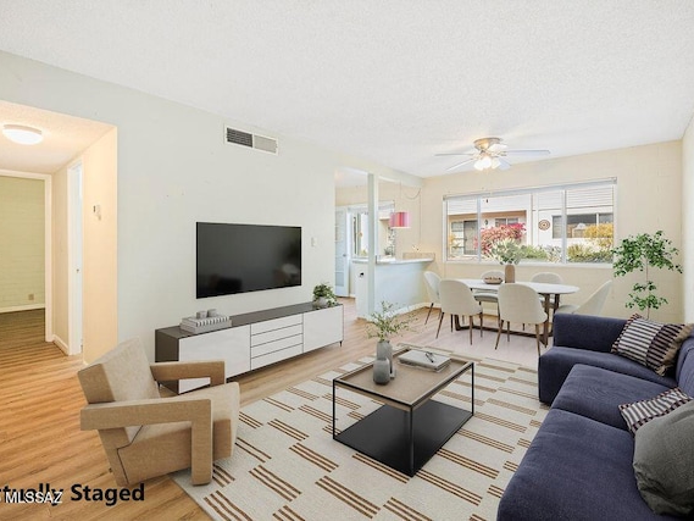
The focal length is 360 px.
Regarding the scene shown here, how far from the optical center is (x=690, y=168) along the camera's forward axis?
409cm

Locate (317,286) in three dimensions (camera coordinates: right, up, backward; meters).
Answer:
(-0.39, -0.34, -4.79)

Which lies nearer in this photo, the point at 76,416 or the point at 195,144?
the point at 76,416

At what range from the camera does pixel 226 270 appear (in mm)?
3972

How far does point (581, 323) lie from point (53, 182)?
665 centimetres

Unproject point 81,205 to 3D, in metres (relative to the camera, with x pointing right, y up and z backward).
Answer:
(-3.24, 0.67, -4.38)

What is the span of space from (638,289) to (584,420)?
4.12 m

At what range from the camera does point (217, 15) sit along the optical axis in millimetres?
2235

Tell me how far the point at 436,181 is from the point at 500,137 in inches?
109

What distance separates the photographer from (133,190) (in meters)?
3.28

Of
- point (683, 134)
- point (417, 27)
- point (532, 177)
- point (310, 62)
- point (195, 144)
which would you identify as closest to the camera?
point (417, 27)

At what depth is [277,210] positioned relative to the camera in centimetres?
454

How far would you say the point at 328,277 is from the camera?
5240 mm

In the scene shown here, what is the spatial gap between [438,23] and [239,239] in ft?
9.27

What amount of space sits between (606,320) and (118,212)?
435 centimetres

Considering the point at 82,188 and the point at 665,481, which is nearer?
the point at 665,481

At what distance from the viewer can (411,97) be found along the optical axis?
3437 mm

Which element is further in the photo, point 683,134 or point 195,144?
point 683,134

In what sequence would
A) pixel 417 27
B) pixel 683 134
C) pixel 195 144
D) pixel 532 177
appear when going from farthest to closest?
1. pixel 532 177
2. pixel 683 134
3. pixel 195 144
4. pixel 417 27

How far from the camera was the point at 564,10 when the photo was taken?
2.18 meters

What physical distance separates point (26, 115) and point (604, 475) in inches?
174

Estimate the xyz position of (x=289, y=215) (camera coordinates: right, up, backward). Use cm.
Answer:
(-75, 59, -469)

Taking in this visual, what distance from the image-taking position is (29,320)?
6262mm
